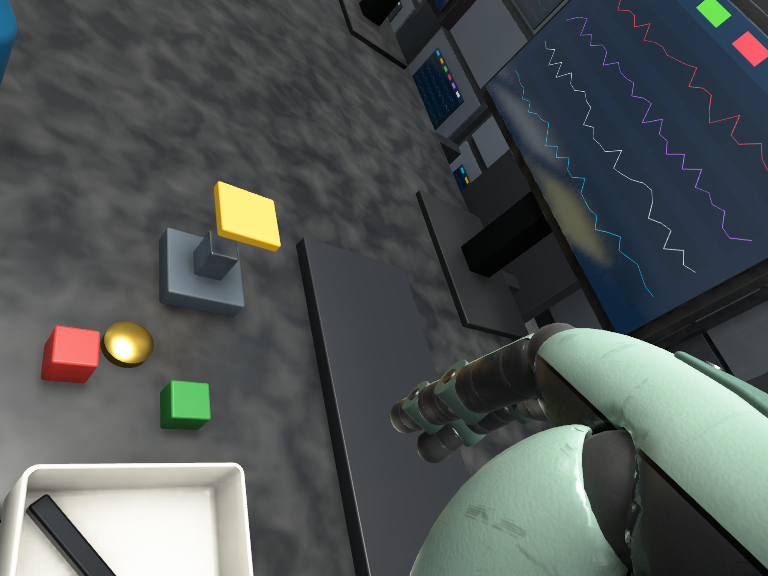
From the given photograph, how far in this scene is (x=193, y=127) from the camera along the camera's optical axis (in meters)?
0.600

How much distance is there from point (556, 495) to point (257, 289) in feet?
1.581

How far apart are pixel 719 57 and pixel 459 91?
1.721m

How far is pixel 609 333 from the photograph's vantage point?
0.102m

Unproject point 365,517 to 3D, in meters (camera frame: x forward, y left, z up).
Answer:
(0.441, 0.015, -0.192)

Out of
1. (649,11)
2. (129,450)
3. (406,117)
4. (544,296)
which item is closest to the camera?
(129,450)

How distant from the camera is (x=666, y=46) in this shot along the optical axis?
64.9 centimetres

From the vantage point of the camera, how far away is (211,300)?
1.504ft

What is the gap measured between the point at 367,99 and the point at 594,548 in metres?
0.980

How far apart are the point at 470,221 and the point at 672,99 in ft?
1.247

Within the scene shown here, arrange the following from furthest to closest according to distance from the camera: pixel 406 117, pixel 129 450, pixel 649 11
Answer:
pixel 406 117 → pixel 649 11 → pixel 129 450

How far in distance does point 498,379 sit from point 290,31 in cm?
92.9

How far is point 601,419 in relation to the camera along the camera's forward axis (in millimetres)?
80

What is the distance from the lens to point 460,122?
7.176 feet

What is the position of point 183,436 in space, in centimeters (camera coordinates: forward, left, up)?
(39.6, 15.0, -11.1)

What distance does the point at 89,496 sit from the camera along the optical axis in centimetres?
33.2

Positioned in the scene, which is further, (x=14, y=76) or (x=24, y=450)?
(x=14, y=76)

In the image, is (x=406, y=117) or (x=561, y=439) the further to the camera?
(x=406, y=117)

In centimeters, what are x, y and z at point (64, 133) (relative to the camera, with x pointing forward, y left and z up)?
(47.7, 28.8, 13.9)

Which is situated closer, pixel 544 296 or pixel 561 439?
pixel 561 439

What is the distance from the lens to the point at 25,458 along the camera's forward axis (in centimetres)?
32.3

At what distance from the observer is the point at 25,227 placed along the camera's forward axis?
404 millimetres

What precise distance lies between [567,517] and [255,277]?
0.493 meters
